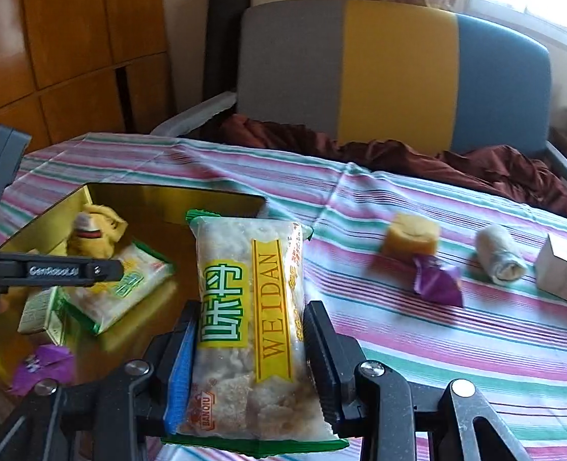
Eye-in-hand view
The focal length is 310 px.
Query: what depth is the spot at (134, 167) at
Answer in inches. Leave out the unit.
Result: 20.5
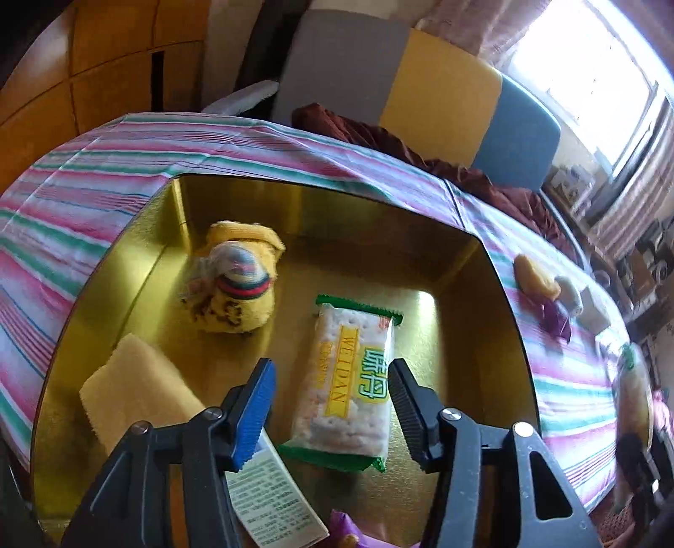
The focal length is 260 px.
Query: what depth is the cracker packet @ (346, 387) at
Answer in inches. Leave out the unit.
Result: 5.2
